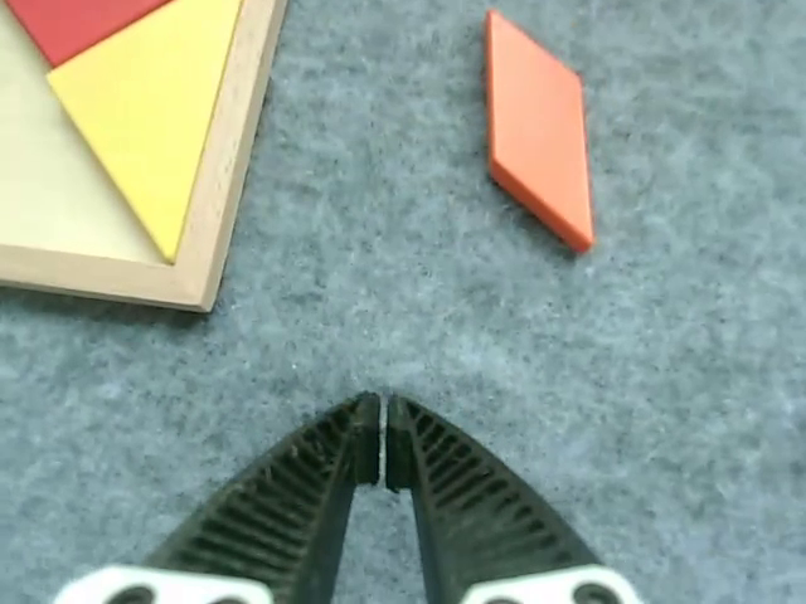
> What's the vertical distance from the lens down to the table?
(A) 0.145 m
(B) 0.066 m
(A) 0.145 m
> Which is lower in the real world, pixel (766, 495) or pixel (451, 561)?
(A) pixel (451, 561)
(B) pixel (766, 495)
(B) pixel (766, 495)
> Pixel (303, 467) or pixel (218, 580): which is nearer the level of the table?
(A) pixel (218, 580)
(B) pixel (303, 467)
(B) pixel (303, 467)
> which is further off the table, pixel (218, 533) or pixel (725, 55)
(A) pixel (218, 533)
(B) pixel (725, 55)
(A) pixel (218, 533)
